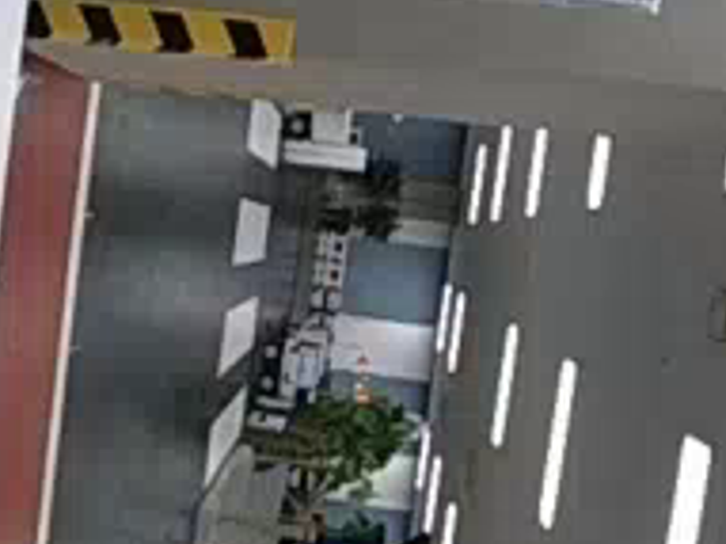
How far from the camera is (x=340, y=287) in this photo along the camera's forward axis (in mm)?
13213

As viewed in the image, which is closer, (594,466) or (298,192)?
(594,466)

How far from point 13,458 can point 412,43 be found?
189.3cm

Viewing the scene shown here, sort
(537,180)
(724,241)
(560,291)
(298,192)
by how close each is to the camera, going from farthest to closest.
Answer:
(298,192)
(537,180)
(560,291)
(724,241)

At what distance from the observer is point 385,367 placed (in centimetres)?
1331.1

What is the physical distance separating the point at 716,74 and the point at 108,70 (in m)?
1.670

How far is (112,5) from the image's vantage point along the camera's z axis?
1983 mm

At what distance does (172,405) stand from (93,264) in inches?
79.60

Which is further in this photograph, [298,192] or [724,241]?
[298,192]

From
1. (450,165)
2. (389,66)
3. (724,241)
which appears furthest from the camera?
(450,165)

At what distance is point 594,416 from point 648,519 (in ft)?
4.044

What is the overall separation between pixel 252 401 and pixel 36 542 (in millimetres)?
5866

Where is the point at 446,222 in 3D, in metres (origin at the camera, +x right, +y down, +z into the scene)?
(1.249, -0.777, 13.181)

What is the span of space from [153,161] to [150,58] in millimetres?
1832

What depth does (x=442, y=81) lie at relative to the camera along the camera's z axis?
2.163 meters

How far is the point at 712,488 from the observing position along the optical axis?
384.1 centimetres

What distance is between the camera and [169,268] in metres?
4.483

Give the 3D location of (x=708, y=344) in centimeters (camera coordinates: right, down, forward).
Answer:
(160.4, 33.9, 412.1)

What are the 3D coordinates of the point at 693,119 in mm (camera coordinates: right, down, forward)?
(867, -407, 2318)

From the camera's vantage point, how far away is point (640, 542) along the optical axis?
4568 mm

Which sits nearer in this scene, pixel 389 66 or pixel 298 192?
pixel 389 66

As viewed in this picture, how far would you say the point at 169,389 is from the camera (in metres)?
4.860

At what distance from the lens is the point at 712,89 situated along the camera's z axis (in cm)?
197.8
